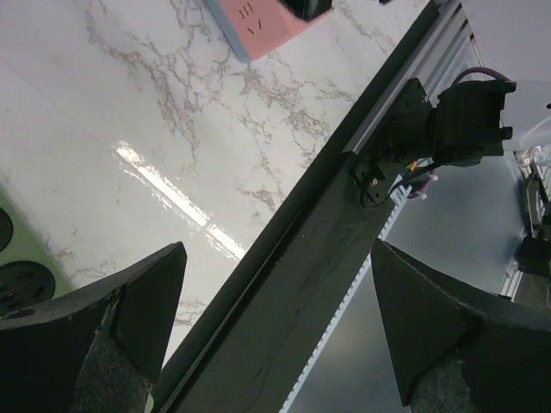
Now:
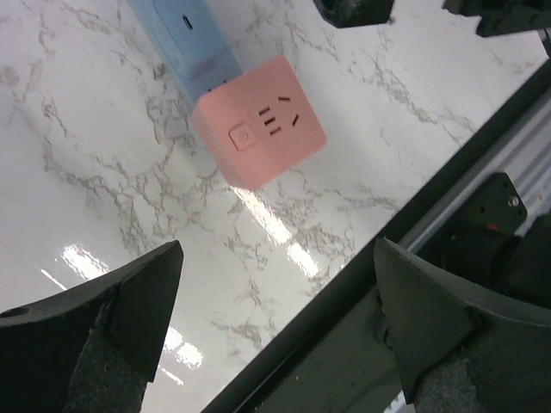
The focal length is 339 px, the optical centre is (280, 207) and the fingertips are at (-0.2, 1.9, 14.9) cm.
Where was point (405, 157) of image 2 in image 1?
[355, 61]
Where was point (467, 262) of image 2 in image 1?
[407, 134]
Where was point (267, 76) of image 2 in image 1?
out of view
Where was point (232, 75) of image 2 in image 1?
out of view
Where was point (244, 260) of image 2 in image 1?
[255, 135]
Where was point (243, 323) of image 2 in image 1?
[259, 189]
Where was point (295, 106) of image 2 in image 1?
out of view
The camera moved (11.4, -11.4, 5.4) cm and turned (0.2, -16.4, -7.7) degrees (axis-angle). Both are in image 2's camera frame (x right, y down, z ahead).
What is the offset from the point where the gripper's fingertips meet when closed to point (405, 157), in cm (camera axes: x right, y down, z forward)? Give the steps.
In image 1: (355, 61)
Lens distortion: small
With the camera's turn undone = (355, 61) rotated by (-0.2, 16.4, 7.7) degrees = (489, 64)
Shift in y = 64 - 157 = -93 px
Pixels from centre = 64 - 207 = -143 px
Depth = (focal length × move down - pixels from centre × move ahead) / shift = (339 × (-11.4) - (-143) × 5.4) / (-93) = (-3864.6 - (-772.2)) / (-93) = -3092.4 / (-93) = 33.3 cm
Right of the camera ≈ 12.4 cm
Down from the camera ≈ -4.9 cm
Offset = (right, down, depth) - fingertips = (12.4, -4.9, 33.3) - (-0.2, 1.9, 14.9) = (12.6, -6.8, 18.4) cm
Between the fingers? no
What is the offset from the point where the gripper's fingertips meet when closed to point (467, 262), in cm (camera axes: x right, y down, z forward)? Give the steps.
In image 1: (407, 134)
Lens distortion: small
With the camera's turn undone = (407, 134) rotated by (-0.2, 16.4, 7.7) degrees = (545, 151)
Shift in y = 151 - 262 = -111 px
Pixels from centre = 151 - 207 = -56 px
Depth = (focal length × move down - pixels from centre × move ahead) / shift = (339 × (-11.4) - (-56) × 5.4) / (-111) = (-3864.6 - (-302.4)) / (-111) = -3562.2 / (-111) = 32.1 cm
Right of the camera ≈ 17.9 cm
Down from the camera ≈ 5.3 cm
Offset = (right, down, depth) - fingertips = (17.9, 5.3, 32.1) - (-0.2, 1.9, 14.9) = (18.1, 3.4, 17.2) cm
Between the fingers? no
